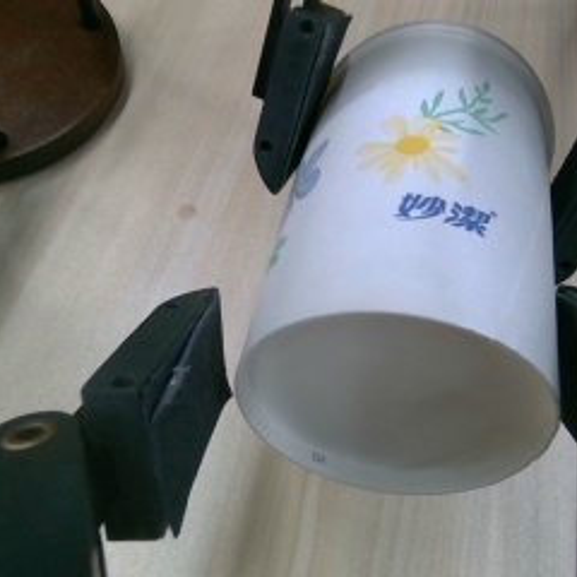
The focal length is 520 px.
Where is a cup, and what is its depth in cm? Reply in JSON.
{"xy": [395, 383], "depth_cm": 8.3}
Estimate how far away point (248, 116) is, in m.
0.21
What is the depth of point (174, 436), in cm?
7.3
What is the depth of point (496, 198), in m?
0.09
